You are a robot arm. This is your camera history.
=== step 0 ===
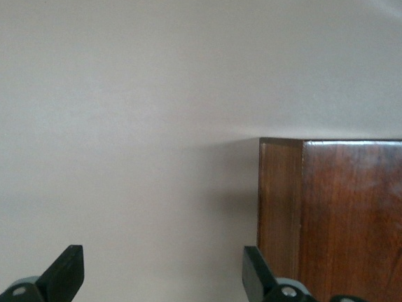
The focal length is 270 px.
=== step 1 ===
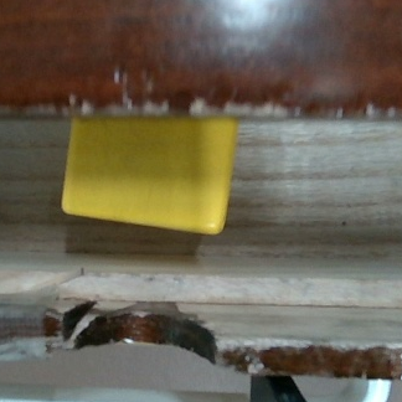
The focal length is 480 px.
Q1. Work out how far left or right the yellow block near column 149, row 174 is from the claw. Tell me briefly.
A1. 14 mm right.

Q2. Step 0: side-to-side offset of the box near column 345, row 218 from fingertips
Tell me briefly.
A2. Probably 226 mm right.

